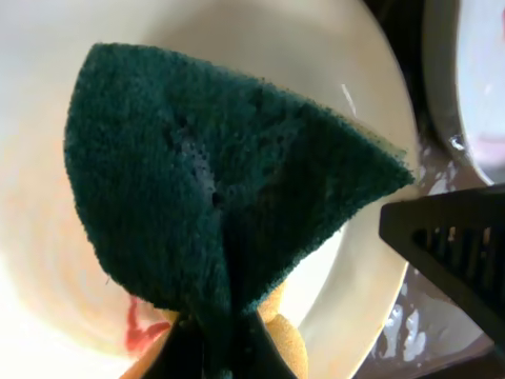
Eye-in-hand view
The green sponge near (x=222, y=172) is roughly 7 centimetres across.
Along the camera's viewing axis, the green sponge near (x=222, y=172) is 8 centimetres out.
